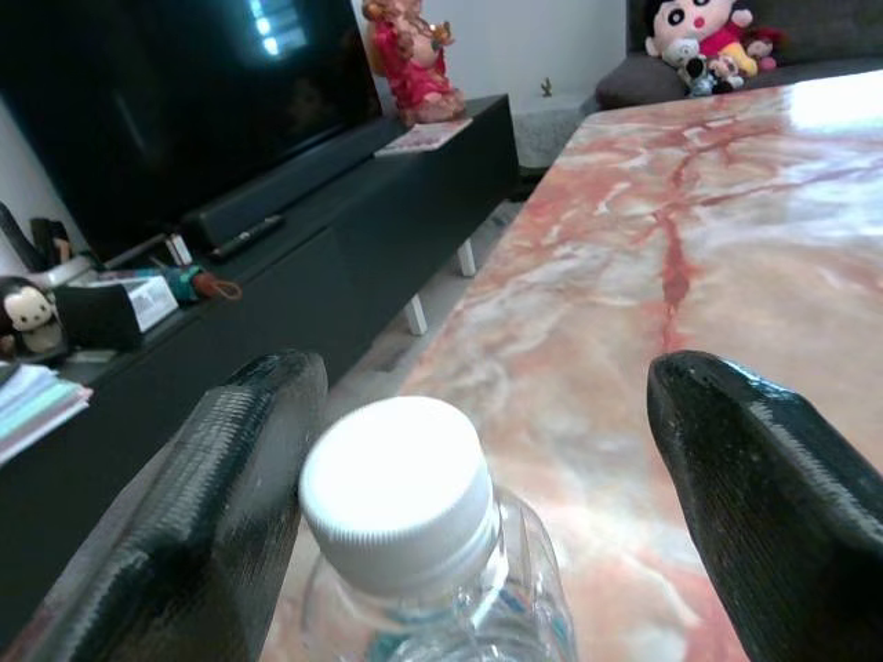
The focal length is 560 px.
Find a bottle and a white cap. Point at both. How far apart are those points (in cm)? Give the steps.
Bottle: pixel (436, 568), depth ≈ 7.5 cm
White cap: pixel (396, 488), depth ≈ 7.6 cm
Offset across the image ≈ 1.2 cm
Depth offset = 7.6 − 7.5 = 0.1 cm
Total distance = √(offset across the image² + depth offset²) = √(1.2² + 0.1²) = 1.2 cm
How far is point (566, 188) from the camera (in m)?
0.557
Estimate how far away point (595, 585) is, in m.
0.201
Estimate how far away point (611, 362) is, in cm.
30.8
